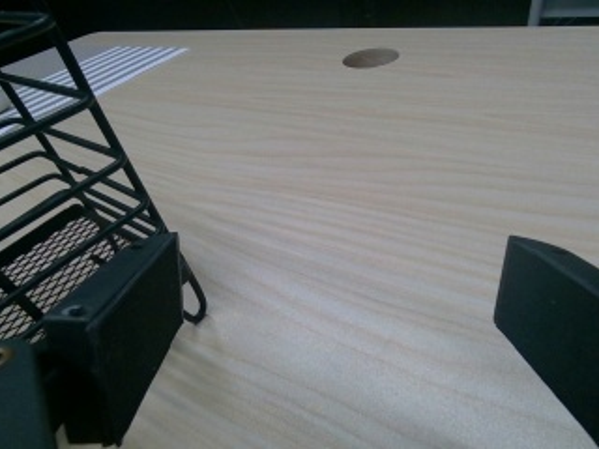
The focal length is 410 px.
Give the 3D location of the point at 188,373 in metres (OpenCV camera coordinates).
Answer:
(-0.041, 0.055, 0.149)

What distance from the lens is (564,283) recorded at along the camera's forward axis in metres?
0.08

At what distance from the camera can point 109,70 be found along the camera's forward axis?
1.584ft

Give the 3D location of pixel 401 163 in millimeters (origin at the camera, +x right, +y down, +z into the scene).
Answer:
(57, -34, 227)

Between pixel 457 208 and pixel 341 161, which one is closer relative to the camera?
pixel 457 208

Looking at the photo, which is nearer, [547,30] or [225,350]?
[225,350]

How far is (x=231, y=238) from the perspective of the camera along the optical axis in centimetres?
20.3

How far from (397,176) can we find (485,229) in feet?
0.19

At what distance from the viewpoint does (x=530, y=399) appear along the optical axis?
0.398 ft

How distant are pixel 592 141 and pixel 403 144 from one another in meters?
0.10

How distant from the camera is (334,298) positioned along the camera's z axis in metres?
0.16

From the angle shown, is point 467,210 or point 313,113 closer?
point 467,210

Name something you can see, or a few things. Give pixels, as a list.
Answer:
- basket [15,216]

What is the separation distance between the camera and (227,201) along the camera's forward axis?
22.9cm

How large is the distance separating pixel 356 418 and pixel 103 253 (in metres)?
0.15

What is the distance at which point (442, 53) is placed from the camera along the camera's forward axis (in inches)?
13.43

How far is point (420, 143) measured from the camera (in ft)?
0.78

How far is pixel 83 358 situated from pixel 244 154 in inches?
8.52
